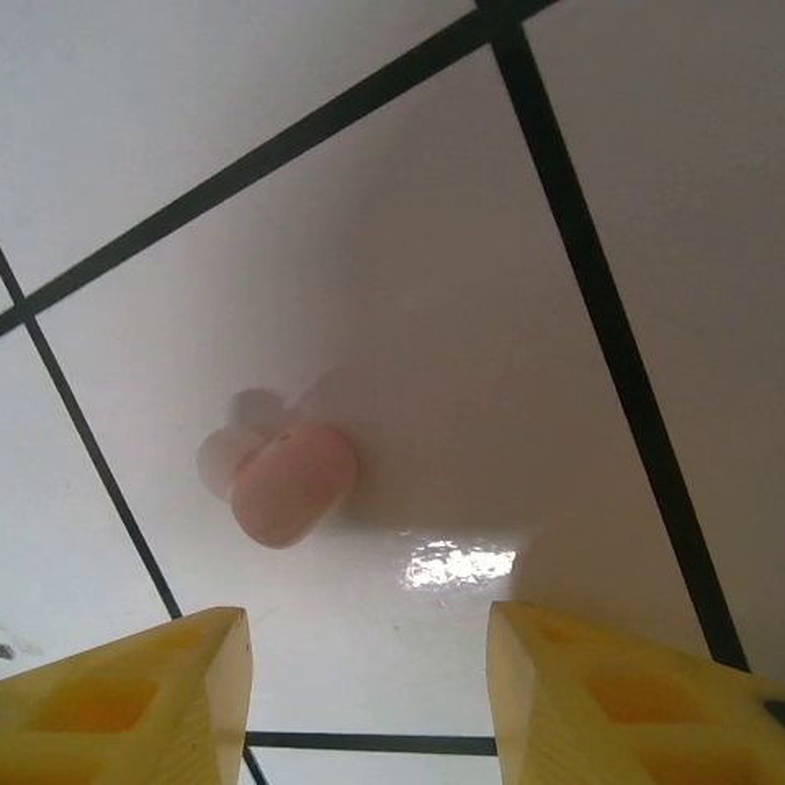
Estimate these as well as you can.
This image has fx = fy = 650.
<question>The loose pink earbud near column 295, row 483, relative to the gripper: left side or right side?</question>
<answer>Left.</answer>
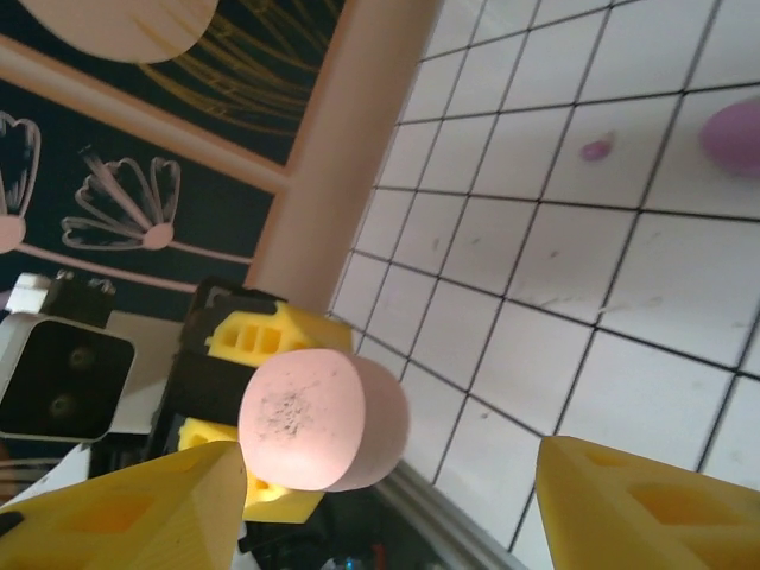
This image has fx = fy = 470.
<question>The tiny purple rounded earbud, relative to the gripper: left side or right side?</question>
<answer>Right.</answer>
